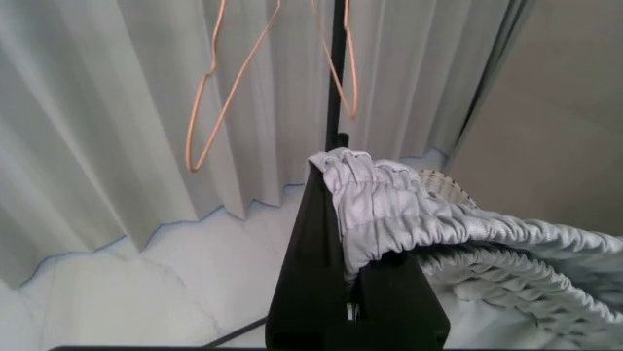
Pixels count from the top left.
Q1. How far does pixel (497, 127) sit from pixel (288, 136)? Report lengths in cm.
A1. 87.6 centimeters

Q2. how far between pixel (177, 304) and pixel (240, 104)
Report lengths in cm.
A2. 73.7 centimeters

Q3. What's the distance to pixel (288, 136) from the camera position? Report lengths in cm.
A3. 128.3 centimeters

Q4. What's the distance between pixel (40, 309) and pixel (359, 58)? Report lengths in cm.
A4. 144.2 centimeters

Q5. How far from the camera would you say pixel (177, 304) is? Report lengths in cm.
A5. 110.3 centimeters

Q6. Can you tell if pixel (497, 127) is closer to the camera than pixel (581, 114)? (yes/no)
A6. No

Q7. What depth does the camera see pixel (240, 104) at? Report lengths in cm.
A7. 109.9 centimeters

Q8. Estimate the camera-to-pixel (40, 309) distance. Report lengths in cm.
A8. 107.4 centimeters

